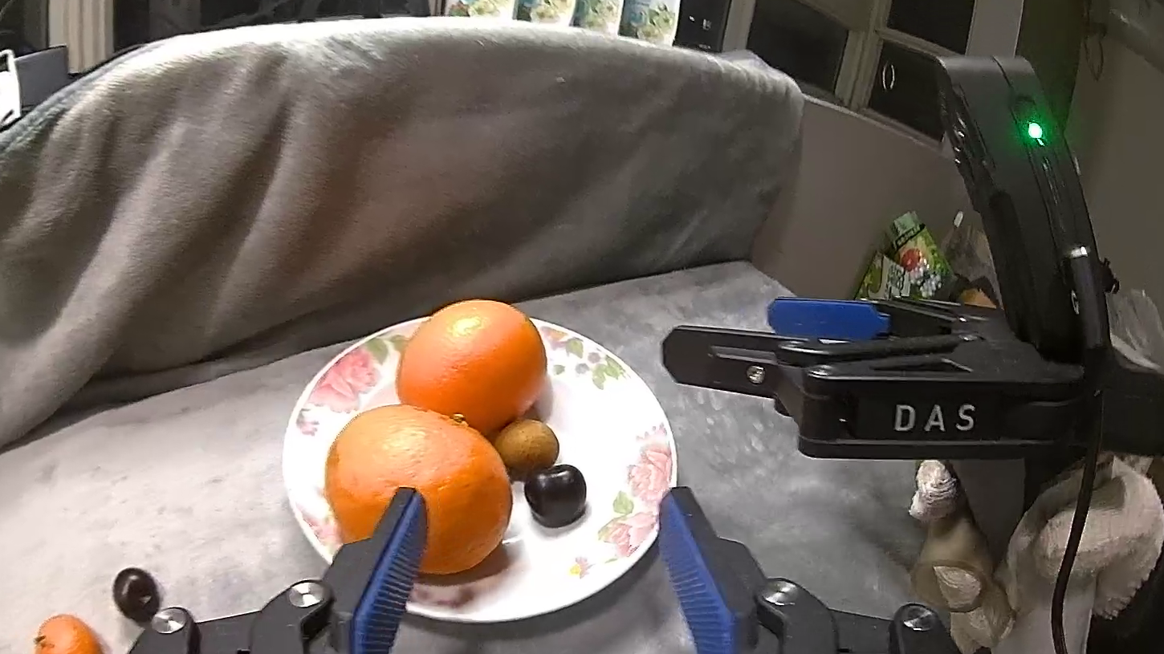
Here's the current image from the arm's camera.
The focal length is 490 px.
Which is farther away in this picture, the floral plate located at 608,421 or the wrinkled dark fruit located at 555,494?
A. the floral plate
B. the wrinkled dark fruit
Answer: A.
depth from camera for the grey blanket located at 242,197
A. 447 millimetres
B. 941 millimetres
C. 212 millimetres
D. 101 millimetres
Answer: C.
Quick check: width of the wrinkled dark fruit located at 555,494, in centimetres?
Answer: 2.5 centimetres
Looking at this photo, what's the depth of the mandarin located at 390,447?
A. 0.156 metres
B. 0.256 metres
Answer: A.
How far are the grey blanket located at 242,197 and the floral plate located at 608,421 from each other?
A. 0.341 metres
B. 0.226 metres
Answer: B.
